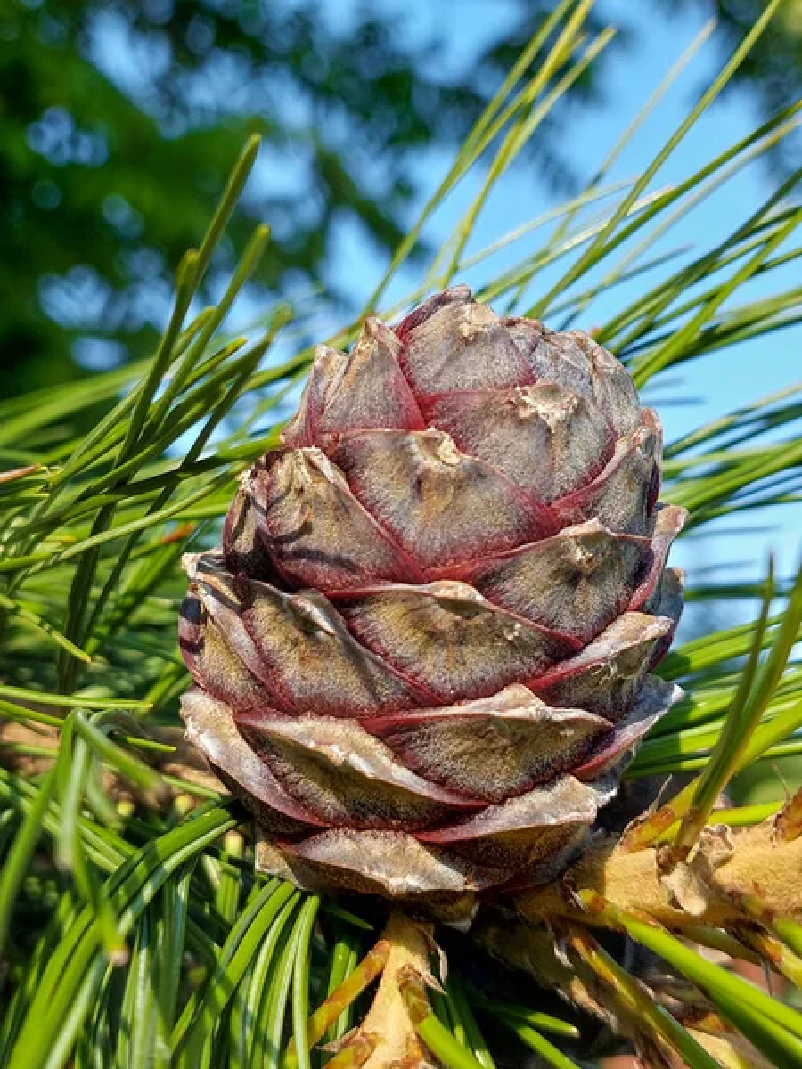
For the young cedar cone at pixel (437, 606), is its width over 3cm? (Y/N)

Y

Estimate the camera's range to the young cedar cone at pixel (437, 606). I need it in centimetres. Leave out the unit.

17.9

